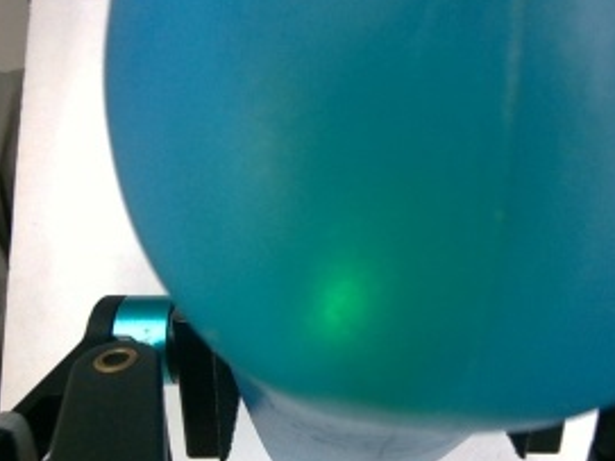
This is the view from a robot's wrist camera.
Q: Is the spot at (3, 375) or is the spot at (248, 235) the farther one from the camera?
1. the spot at (3, 375) 2. the spot at (248, 235)
A: 1
Q: Is it more than 0.8 inches from the camera to the spot at (371, 314)?
1. Yes 2. No
A: 1
Q: What distance is the spot at (511, 405) from the camera at? Roughly is fine.
A: 2 inches
Q: How far is it from the spot at (73, 166) over to the spot at (386, 391)?
1. 20 inches 2. 11 inches 3. 6 inches
A: 2
Q: Is it the case that the spot at (391, 314) is closer to the camera than the spot at (73, 166)?
1. Yes 2. No
A: 1
Q: the depth at the spot at (386, 391)? Roughly is fine.
A: 2 inches
Q: Find the real distance, not the image one, between the spot at (3, 375) and the spot at (371, 314).
1. 6 inches 2. 10 inches
A: 2
